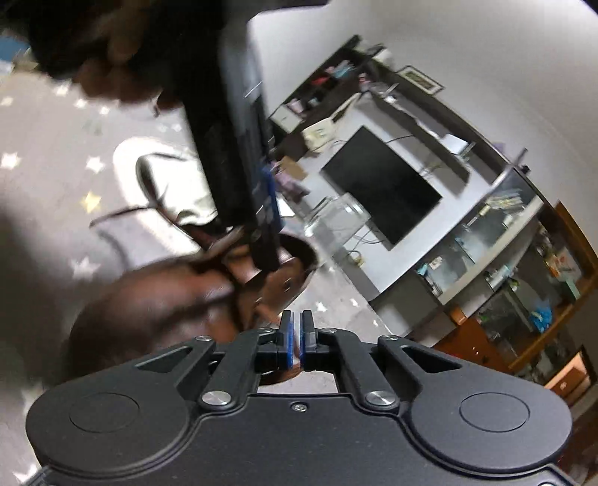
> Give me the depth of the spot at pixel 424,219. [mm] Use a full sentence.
The spot at pixel 424,219 lies at roughly 2238 millimetres from the camera.
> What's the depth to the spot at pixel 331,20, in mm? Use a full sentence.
The distance from the camera to the spot at pixel 331,20 is 1954 millimetres.
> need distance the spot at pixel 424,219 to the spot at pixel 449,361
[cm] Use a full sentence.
The distance separating the spot at pixel 424,219 and the spot at pixel 449,361 is roughly 242 centimetres.
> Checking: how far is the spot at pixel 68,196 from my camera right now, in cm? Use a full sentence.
The camera is separated from the spot at pixel 68,196 by 18 centimetres.
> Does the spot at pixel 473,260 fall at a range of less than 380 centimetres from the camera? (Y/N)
Y
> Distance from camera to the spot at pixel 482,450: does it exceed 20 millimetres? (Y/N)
Y
